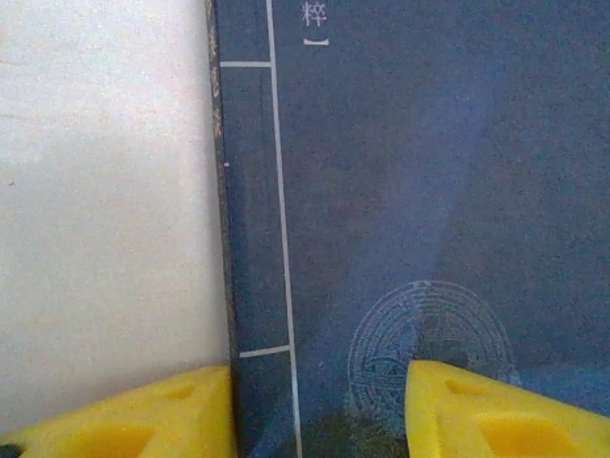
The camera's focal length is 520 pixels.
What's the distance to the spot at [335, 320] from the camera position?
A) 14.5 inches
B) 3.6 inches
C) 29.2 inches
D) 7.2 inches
B)
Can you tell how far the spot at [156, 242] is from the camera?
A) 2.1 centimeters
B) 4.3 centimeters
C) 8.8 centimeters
C)
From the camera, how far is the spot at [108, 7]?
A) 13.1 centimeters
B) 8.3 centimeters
B)
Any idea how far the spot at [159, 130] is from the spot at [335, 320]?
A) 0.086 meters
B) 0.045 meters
B)
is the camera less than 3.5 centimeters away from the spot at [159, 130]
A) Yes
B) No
B)
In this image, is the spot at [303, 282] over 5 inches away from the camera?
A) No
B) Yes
A)
